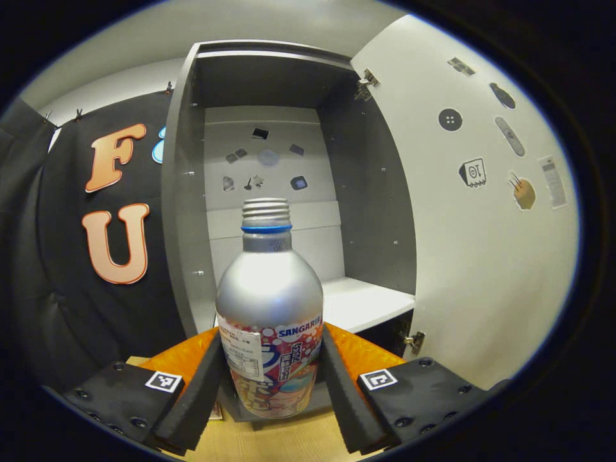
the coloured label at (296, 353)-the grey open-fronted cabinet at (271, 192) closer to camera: The coloured label.
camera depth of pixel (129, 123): 51.3 centimeters.
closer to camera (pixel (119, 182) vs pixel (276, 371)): Pixel (276, 371).
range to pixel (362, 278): 52.7 centimeters.
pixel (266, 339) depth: 8.8 centimeters.
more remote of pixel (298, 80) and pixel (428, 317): Pixel (298, 80).
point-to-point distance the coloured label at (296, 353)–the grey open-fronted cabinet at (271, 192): 49.2 centimeters.
